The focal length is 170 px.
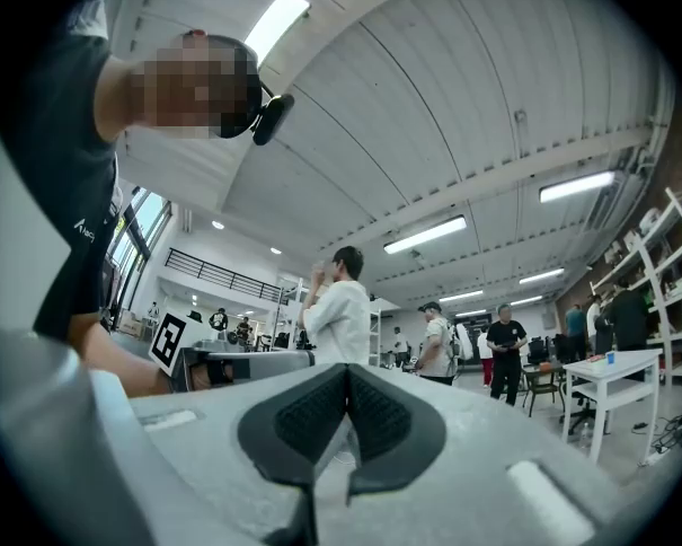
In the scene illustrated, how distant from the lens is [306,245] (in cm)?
346.3

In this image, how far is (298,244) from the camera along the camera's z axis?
3431mm

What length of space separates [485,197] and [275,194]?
9.831 feet

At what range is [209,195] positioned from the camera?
2.20 meters

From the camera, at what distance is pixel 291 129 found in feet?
4.67

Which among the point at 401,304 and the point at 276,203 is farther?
the point at 401,304

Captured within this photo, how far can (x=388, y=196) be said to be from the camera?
7.113 feet

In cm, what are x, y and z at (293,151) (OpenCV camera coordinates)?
(-54.2, -136.7, 166.5)

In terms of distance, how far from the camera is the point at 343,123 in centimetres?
135.8

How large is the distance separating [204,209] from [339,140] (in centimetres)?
241.0

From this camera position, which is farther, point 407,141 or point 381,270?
point 381,270

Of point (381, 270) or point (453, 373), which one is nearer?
point (453, 373)

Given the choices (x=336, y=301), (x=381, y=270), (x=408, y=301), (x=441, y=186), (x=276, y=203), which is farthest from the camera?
(x=408, y=301)

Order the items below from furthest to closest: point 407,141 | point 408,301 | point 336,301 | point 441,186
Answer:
point 408,301 > point 441,186 > point 407,141 > point 336,301

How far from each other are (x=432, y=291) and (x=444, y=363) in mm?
4124

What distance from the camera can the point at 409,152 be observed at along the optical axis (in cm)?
155.4

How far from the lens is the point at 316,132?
1.46m

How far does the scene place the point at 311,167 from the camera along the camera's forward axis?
185.3cm

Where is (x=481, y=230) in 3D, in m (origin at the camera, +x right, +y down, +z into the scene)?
(2.483, -0.769, 2.431)

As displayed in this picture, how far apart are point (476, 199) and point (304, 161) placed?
7.687ft

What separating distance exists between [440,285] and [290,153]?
500.1 centimetres

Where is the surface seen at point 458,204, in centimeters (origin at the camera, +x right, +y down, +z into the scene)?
(169.0, -100.5, 207.0)

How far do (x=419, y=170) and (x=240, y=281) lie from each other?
866.6cm
